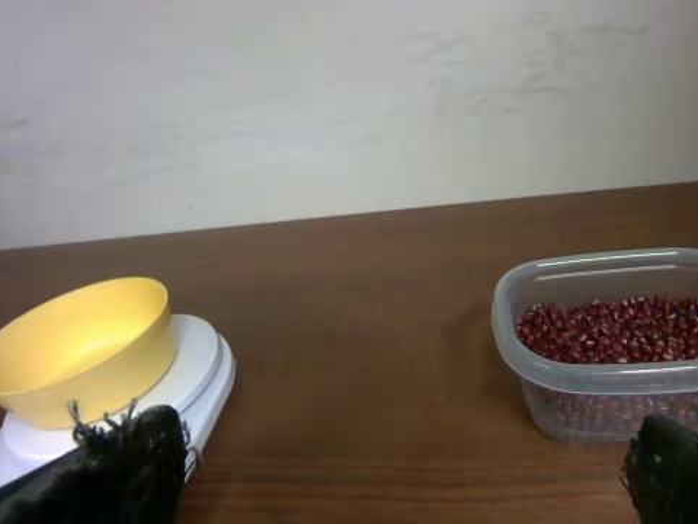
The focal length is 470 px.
How deep is the scale @ [192, 387] relative to the fingertips, in the gripper's pointing direction?
Answer: It's 7.1in.
Camera distance of the bowl @ [86, 350]?
Answer: About 13.9in from the camera.
How big is the sideways gap from the hand to the bowl @ [86, 350], and which way?
Answer: 9.8in to the left, roughly.
so is the scale @ [192, 387] left of the tool tip or what
Return a boolean.
Answer: true
